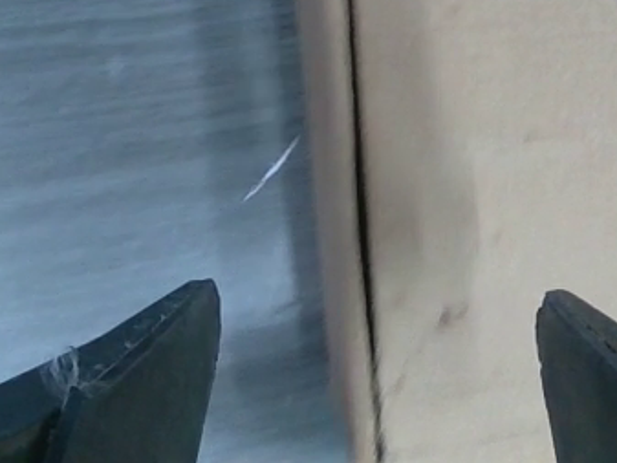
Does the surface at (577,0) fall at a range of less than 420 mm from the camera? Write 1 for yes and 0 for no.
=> 1
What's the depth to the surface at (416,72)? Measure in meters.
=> 0.165 m, roughly.
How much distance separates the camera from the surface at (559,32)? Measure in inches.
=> 6.6 in or so.
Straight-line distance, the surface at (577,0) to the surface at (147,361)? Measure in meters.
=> Roughly 0.130 m.
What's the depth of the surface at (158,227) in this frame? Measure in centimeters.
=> Somewhere near 22.8 cm.
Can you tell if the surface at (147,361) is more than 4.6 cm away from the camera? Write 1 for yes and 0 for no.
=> 1
